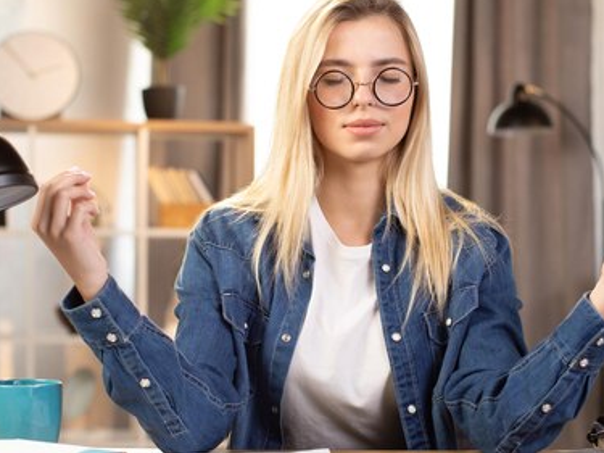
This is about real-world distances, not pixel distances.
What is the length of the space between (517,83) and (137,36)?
4.32 ft

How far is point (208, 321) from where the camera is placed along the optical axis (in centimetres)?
185

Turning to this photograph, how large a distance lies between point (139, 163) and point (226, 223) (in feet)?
8.33

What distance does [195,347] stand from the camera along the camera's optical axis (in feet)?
5.95

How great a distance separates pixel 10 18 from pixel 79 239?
361cm

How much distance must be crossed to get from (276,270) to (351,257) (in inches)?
5.2

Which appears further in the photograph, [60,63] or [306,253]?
[60,63]

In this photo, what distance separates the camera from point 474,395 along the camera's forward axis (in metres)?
1.75

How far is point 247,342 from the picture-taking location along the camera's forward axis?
193 centimetres

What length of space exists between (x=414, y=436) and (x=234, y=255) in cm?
37

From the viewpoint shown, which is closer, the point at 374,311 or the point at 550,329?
the point at 374,311

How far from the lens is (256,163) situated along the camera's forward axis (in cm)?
470

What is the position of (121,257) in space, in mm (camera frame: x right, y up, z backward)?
(-660, -112, -4863)

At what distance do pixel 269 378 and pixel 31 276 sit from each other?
264cm

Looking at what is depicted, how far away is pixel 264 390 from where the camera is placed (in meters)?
1.91

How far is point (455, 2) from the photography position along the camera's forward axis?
15.5 ft

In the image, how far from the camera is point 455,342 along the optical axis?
1.84 metres

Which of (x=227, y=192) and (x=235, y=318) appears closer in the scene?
(x=235, y=318)

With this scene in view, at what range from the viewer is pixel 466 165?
4.75 metres

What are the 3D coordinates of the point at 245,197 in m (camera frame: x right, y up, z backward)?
(-0.09, 0.04, -2.03)

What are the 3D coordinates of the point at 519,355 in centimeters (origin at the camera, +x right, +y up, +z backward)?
(31, -18, -186)
